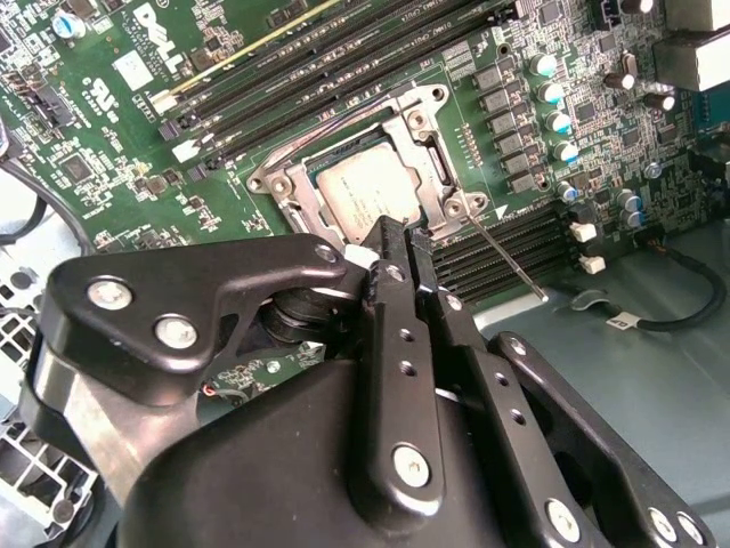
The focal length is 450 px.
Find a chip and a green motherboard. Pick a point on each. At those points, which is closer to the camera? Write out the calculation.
Chip: pixel (74, 166), depth ~ 21.3 cm
Green motherboard: pixel (186, 122), depth ~ 19.1 cm
Compare the depths: 19.1 < 21.3
Answer: green motherboard
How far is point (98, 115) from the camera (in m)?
0.203
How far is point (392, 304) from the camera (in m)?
0.107
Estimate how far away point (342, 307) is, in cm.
11.6
